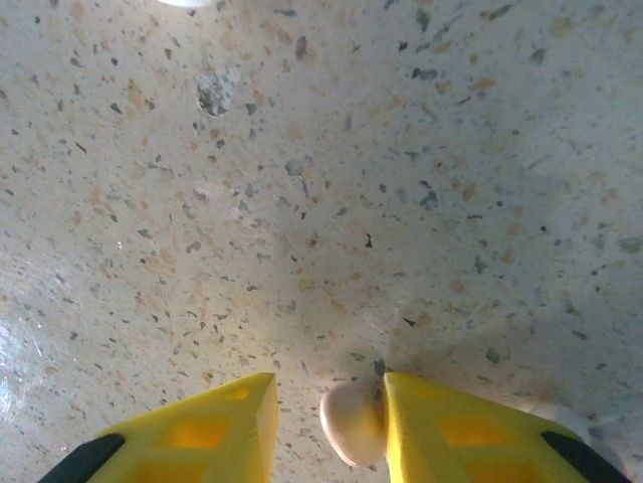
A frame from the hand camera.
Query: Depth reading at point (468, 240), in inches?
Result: 3.1
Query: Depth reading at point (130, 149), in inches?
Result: 3.5
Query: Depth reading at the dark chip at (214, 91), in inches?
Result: 3.1
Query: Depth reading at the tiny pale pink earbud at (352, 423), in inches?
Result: 3.7
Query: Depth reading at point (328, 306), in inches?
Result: 3.7
